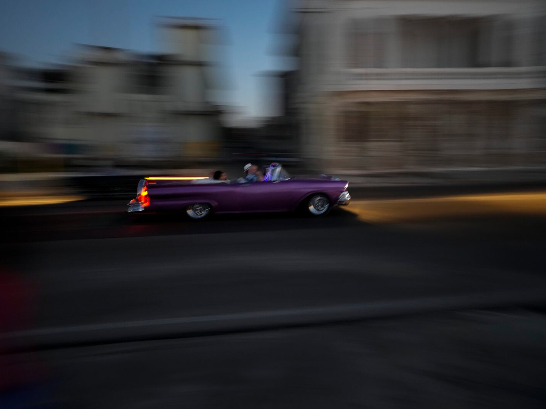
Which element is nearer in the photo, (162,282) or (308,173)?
(162,282)

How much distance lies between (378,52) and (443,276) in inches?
676

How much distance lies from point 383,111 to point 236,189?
13179 mm

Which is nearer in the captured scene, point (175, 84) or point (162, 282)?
point (162, 282)

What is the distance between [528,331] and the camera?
141 inches

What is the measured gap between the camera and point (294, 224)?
8.09 metres

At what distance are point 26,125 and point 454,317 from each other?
25.9 meters

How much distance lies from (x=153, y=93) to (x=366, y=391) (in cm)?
2315

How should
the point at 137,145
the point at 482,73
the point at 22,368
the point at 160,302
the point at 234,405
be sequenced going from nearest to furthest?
the point at 234,405, the point at 22,368, the point at 160,302, the point at 482,73, the point at 137,145

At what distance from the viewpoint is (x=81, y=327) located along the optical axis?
12.6 feet

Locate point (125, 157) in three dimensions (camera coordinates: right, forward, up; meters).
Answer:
(-7.32, 22.90, 2.35)

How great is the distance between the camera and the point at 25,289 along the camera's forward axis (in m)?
4.84

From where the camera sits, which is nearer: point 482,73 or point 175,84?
point 482,73

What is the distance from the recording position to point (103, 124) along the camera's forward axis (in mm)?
23276

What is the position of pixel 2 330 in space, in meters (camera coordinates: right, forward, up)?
(-2.21, 3.79, -1.03)

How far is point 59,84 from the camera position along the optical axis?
77.2ft

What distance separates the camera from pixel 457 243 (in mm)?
6493

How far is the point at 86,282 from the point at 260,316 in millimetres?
2215

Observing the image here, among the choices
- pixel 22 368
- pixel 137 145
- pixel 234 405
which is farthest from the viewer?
pixel 137 145

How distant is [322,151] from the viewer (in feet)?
67.8

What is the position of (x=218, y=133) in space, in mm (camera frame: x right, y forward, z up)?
(-3012, 25377, 3910)

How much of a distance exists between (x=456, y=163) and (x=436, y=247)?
48.7 ft

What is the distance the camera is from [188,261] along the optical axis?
582 cm
